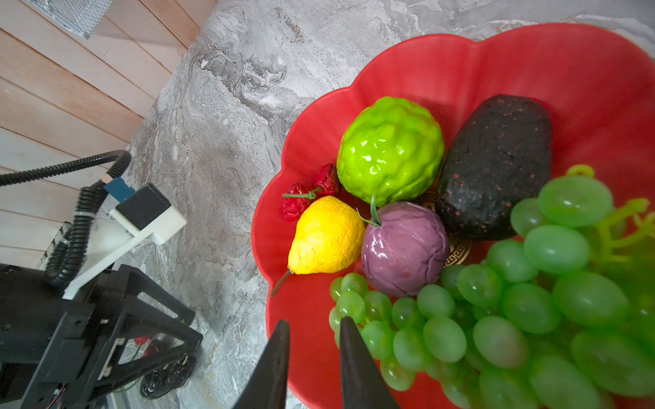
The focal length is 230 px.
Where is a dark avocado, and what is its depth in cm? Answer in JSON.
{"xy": [496, 165], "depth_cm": 12.0}
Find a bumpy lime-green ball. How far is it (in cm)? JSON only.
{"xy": [392, 148], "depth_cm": 13.3}
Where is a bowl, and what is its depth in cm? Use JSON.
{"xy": [576, 67], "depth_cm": 12.9}
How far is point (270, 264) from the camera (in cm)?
17.7
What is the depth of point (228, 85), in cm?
37.2
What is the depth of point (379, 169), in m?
0.137
